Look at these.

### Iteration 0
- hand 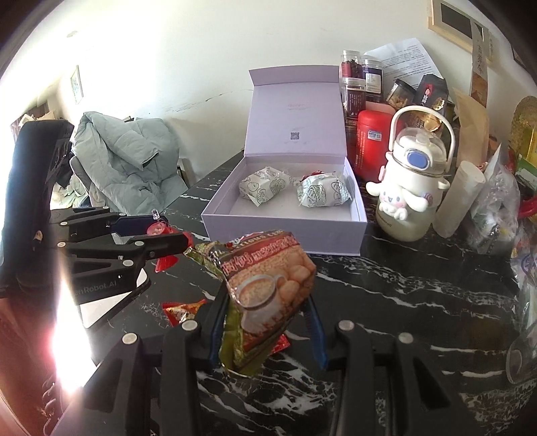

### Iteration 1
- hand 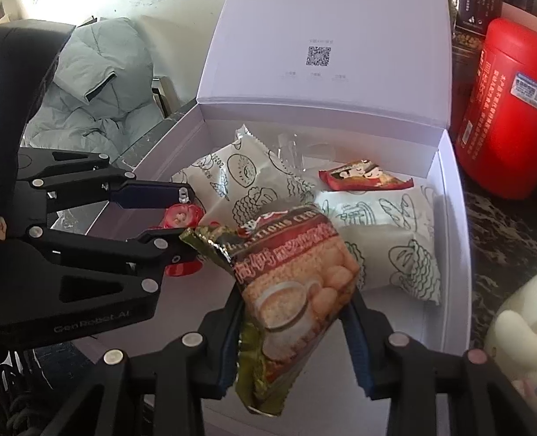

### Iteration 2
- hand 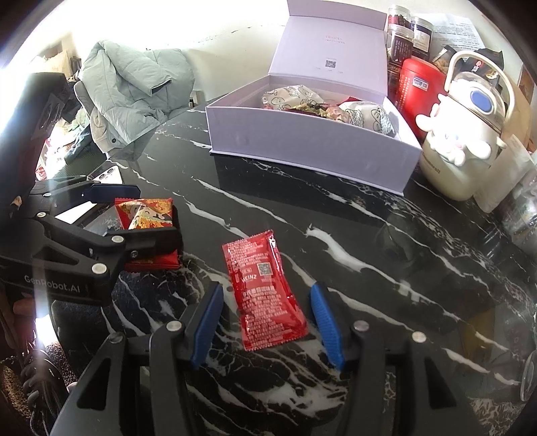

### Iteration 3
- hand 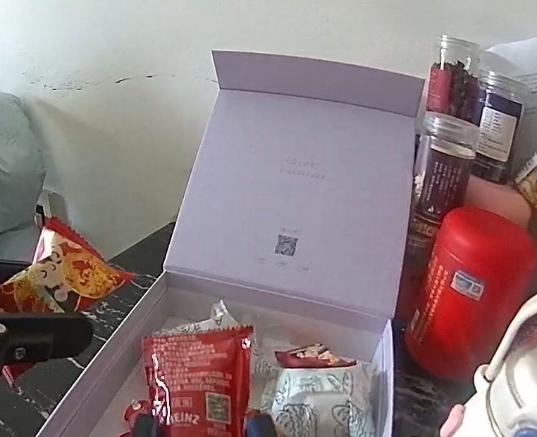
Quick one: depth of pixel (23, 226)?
approximately 0.895 m

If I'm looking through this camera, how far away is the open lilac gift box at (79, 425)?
approximately 0.270 m

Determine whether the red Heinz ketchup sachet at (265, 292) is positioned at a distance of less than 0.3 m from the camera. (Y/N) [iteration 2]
Y

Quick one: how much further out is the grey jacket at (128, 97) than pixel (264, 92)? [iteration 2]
approximately 0.218 m

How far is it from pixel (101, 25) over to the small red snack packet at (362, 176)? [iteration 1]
approximately 0.905 m

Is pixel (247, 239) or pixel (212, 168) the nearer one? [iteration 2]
pixel (247, 239)

